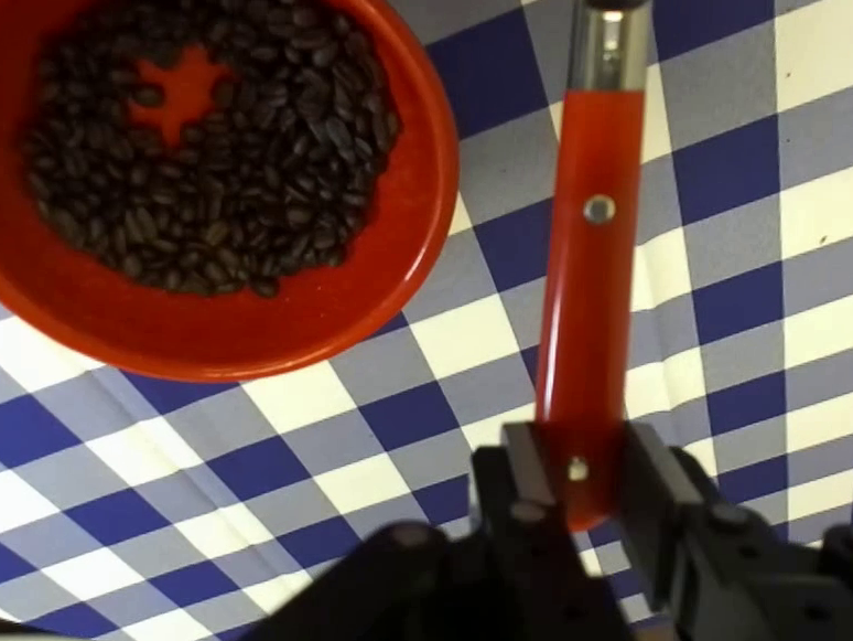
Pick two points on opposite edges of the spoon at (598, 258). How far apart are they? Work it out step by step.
Real size ≈ 1.6 cm
Opposite edges: (549, 256), (633, 261)
Apparent size = √((633 − 549)² + (261 − 256)²) = 84 px
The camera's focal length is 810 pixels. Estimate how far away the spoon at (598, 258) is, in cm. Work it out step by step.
Depth = focal length × real size / apparent size = 810 × 1.6 / 84 = 15.4 cm
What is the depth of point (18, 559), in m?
0.467
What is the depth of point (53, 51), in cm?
25.9
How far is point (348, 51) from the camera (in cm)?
26.3
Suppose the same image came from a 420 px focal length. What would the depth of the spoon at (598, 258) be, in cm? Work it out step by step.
Depth = focal length × real size / apparent size = 420 × 1.6 / 84 = 8.0 cm
